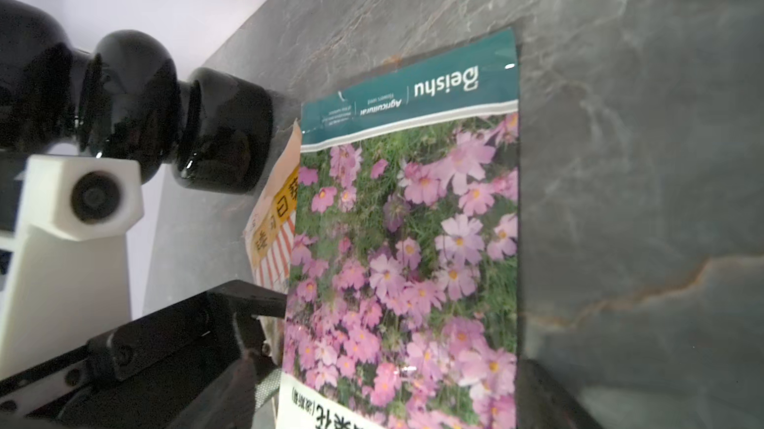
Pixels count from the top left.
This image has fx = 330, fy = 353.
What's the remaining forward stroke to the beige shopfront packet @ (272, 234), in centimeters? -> 13.4 cm.
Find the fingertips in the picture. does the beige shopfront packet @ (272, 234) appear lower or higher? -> Higher.
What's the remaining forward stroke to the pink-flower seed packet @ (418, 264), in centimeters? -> 3.9 cm.
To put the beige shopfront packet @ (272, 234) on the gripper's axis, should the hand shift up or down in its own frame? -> Down.
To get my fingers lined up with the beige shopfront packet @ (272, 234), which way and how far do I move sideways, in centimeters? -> Left 7.7 cm.
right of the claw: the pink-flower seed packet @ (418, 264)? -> Yes.
